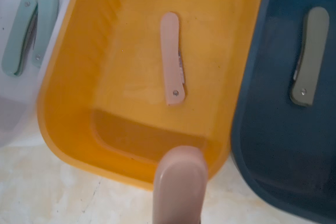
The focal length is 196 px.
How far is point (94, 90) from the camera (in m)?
0.23
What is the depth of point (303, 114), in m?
0.21
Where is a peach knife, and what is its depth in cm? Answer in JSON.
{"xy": [179, 194], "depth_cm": 8.8}
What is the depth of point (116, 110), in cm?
22.7
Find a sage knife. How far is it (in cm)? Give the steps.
Pixel: (308, 58)
Endpoints: (300, 105), (320, 6)
Apparent size = √((320 - 300)² + (105 - 6)²) = 101 px
True size ≈ 10.6 cm
Distance = focal length × true size / apparent size = 196 × 10.6 / 101 = 20.6 cm
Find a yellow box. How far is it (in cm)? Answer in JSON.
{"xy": [74, 91], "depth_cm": 19.9}
